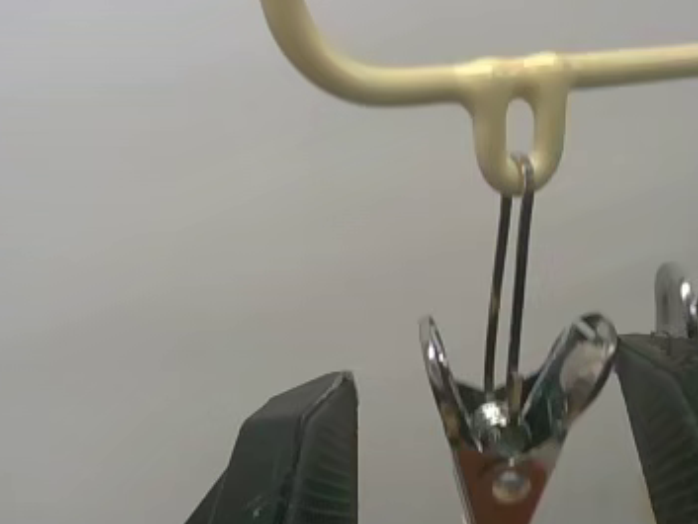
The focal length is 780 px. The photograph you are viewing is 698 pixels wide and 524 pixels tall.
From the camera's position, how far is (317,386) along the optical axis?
0.099m

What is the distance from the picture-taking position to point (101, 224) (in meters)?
0.639

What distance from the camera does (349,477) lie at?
94 mm

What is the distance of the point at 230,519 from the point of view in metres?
0.073

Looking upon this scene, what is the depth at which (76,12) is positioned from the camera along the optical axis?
0.587 metres

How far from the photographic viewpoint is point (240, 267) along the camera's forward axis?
0.661 m

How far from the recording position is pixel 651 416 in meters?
0.086

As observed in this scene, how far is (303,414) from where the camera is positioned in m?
0.086
